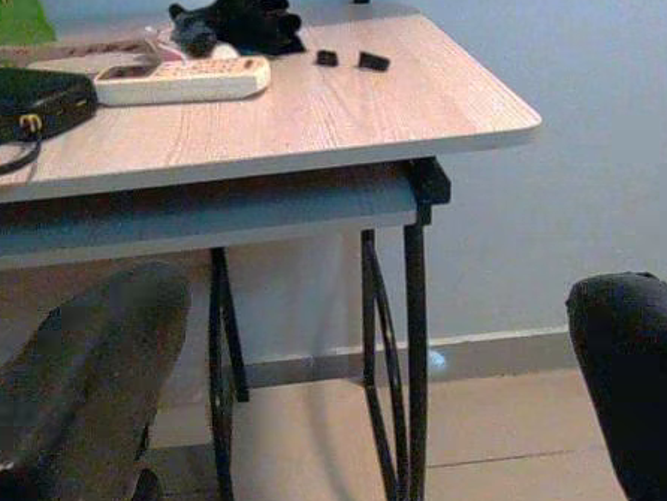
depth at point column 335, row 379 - 108.3 cm
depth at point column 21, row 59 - 50.8 cm
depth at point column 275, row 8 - 54.0 cm
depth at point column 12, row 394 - 6.2 cm
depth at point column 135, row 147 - 39.1 cm
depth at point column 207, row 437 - 74.3 cm
